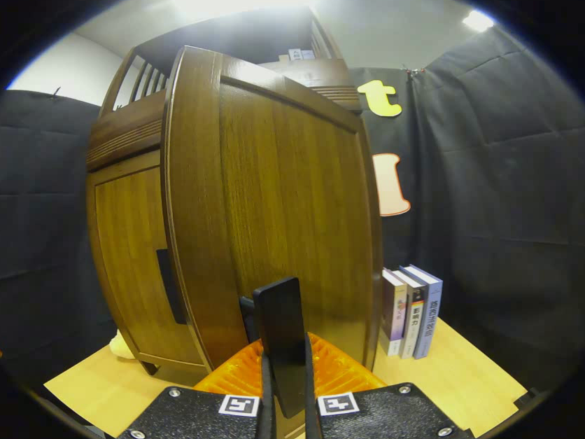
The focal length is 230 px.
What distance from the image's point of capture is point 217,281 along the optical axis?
0.132m

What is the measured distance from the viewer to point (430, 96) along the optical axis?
0.830m

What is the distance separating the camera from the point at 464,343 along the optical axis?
0.389 metres

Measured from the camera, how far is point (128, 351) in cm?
40.9

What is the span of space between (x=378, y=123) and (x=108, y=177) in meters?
1.154

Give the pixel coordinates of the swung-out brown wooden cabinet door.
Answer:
[287, 203]

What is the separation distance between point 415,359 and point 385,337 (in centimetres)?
11.8

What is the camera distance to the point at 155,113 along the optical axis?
0.325 meters

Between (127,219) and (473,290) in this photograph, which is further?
(473,290)

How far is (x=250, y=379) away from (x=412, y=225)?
1.108 meters

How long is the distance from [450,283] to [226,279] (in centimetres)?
95.6

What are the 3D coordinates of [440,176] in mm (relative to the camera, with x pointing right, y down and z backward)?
(659, -229, -839)

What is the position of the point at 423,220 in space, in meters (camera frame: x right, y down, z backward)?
(0.637, -0.007, -0.972)

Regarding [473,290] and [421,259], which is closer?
[473,290]

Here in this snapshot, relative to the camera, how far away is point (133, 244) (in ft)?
1.091

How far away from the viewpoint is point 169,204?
4.41 inches

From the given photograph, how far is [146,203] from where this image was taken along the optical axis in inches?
12.95

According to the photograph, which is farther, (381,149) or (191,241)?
(381,149)
